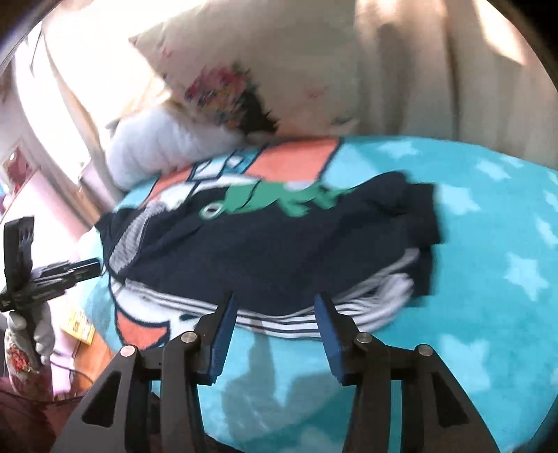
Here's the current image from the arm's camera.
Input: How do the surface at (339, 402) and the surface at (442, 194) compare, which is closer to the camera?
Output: the surface at (339, 402)
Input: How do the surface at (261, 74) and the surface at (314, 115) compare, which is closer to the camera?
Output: the surface at (261, 74)
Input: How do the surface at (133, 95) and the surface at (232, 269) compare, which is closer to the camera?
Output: the surface at (232, 269)
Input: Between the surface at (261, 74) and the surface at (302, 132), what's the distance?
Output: approximately 0.119 meters
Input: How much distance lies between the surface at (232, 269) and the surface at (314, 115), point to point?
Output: approximately 0.249 meters
